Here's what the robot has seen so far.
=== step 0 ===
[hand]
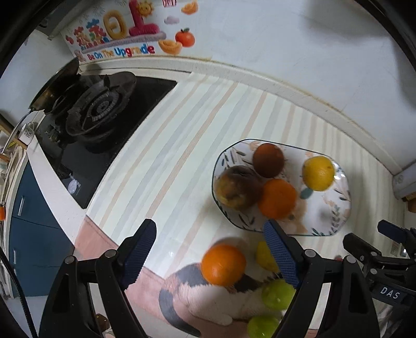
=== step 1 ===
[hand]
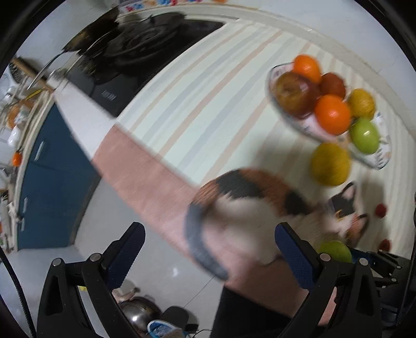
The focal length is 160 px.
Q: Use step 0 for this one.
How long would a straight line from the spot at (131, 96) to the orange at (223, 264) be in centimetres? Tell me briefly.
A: 45.9 centimeters or so.
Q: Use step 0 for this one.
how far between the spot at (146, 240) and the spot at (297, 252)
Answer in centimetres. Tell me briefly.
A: Approximately 9.2 centimeters.
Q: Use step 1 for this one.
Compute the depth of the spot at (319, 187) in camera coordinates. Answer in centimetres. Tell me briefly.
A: About 19.0 centimeters.
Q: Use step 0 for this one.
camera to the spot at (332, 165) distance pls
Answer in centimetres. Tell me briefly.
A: Estimated at 20.8 centimeters.
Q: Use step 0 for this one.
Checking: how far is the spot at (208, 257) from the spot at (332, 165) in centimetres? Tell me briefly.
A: Roughly 24.6 centimeters.
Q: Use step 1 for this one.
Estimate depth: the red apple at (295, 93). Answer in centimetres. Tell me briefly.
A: About 16.2 centimeters.
